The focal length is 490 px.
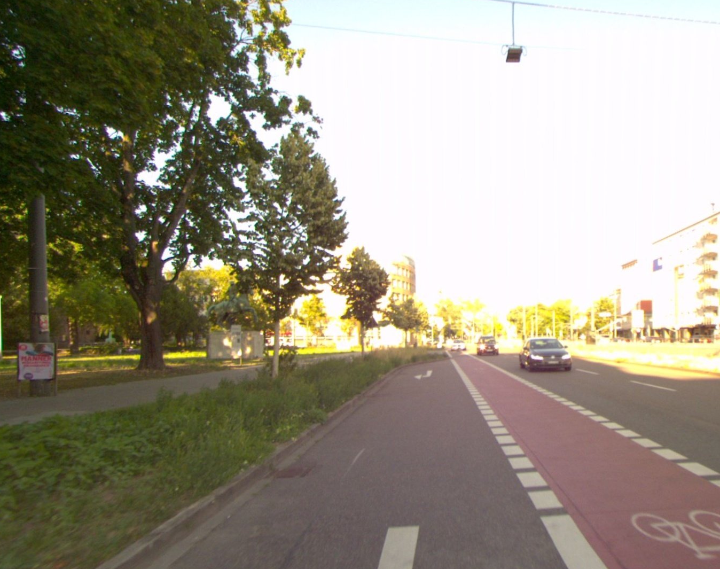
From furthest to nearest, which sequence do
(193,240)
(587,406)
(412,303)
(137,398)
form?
(412,303)
(193,240)
(137,398)
(587,406)

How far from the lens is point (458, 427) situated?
8.76 m

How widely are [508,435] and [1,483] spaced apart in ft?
20.9

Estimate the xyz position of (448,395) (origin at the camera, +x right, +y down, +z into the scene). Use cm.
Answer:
(266, 326, 1382)

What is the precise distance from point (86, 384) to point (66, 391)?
2636mm

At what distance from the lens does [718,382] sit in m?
12.6

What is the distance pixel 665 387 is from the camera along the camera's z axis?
1215 centimetres

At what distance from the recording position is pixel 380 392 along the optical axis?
15690 millimetres

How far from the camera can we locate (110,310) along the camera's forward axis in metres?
57.4

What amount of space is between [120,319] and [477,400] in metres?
60.4

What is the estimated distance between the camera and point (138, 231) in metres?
23.1

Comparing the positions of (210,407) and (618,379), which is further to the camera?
(618,379)

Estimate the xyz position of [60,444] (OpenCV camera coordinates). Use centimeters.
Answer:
(-351, 199, 667)

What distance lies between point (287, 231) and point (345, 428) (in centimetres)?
613

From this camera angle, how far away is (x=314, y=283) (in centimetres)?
1452

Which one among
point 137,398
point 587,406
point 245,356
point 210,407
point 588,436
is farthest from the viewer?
point 245,356

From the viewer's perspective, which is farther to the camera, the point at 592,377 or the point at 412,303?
the point at 412,303

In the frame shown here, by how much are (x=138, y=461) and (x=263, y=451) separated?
4.97 feet

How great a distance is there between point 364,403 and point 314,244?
4.40 m

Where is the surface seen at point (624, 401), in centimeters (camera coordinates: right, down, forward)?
(630, 274, 1030)

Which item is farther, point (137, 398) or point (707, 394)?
point (137, 398)

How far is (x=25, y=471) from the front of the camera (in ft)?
19.5

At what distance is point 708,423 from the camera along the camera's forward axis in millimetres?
7213
